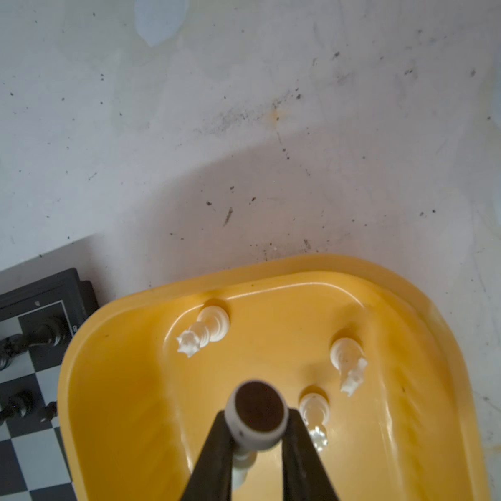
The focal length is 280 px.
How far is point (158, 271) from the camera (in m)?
0.180
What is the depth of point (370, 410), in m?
0.159
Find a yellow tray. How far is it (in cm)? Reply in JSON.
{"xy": [141, 397], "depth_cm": 16.2}
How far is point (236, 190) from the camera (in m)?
0.167
